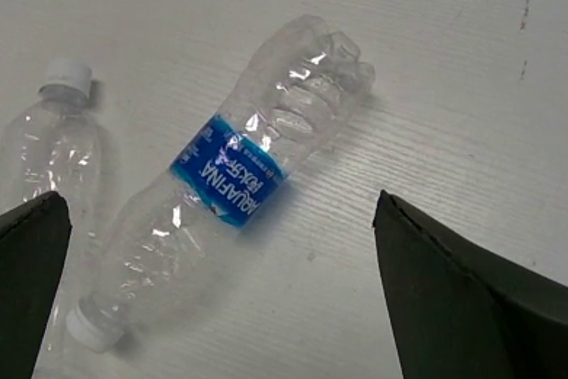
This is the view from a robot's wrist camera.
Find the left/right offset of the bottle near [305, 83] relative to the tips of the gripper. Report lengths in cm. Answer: 3.9 cm right.
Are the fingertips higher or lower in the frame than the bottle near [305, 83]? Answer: Lower.
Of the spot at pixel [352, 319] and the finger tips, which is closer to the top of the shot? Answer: The finger tips.
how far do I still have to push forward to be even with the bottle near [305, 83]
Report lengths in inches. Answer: 5.8 in.
